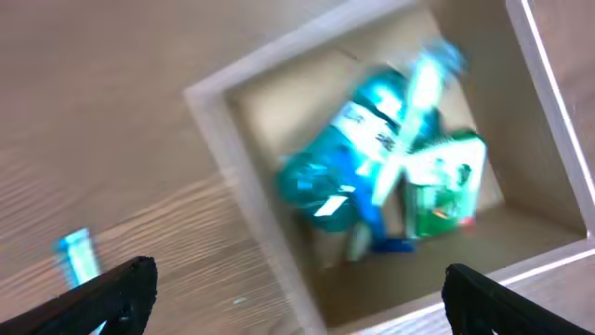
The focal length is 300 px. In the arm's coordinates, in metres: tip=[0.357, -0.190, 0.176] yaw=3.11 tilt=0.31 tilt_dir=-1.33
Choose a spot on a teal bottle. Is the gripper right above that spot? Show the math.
Teal bottle: pixel (340, 162)
Going straight down, the gripper lands at: (313, 180)
Gap right in the picture ≈ 0.022 m
Gap up in the picture ≈ 0.015 m
Picture right, in the arm's axes = (cos(yaw), sin(yaw)) = (cos(3.11), sin(3.11)) = (-1.000, 0.032)
Picture up, in the arm's axes = (-sin(yaw), cos(yaw)) = (-0.032, -1.000)
Move = gap right · picture right + gap up · picture up = 0.022 · (-1.000, 0.032) + 0.015 · (-0.032, -1.000) = (-0.022, -0.014) m
Goal = tip + move = (0.357, -0.190) + (-0.022, -0.014) = (0.335, -0.204) m
Length of the move = √((-0.022)² + (-0.014)²) = 0.026 m
Lined up (within 0.02 m)? 0.026 ≥ 0.02, so no
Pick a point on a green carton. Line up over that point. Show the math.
Green carton: pixel (446, 186)
Going straight down, the gripper lands at: (313, 180)
Gap right in the picture ≈ 0.101 m
Gap up in the picture ≈ 0.000 m
Picture right, in the arm's axes = (cos(yaw), sin(yaw)) = (cos(3.11), sin(3.11)) = (-1.000, 0.032)
Picture up, in the arm's axes = (-sin(yaw), cos(yaw)) = (-0.032, -1.000)
Move = gap right · picture right + gap up · picture up = 0.101 · (-1.000, 0.032) + 0.000 · (-0.032, -1.000) = (-0.101, 0.003) m
Goal = tip + move = (0.357, -0.190) + (-0.101, 0.003) = (0.256, -0.187) m
Length of the move = √((-0.101)² + 0.003²) = 0.101 m
Already lined up (within 0.02 m)? 0.101 ≥ 0.02, so no
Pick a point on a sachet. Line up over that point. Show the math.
Sachet: pixel (76, 257)
Going straight down, the gripper lands at: (313, 180)
Gap right in the picture ≈ -0.254 m
Gap up in the picture ≈ -0.100 m
Picture right, in the arm's axes = (cos(yaw), sin(yaw)) = (cos(3.11), sin(3.11)) = (-1.000, 0.032)
Picture up, in the arm's axes = (-sin(yaw), cos(yaw)) = (-0.032, -1.000)
Move = gap right · picture right + gap up · picture up = -0.254 · (-1.000, 0.032) + (-0.100) · (-0.032, -1.000) = (0.257, 0.092) m
Goal = tip + move = (0.357, -0.190) + (0.257, 0.092) = (0.614, -0.098) m
Length of the move = √(0.257² + 0.092²) = 0.273 m
Already lined up (within 0.02 m)? 0.273 ≥ 0.02, so no
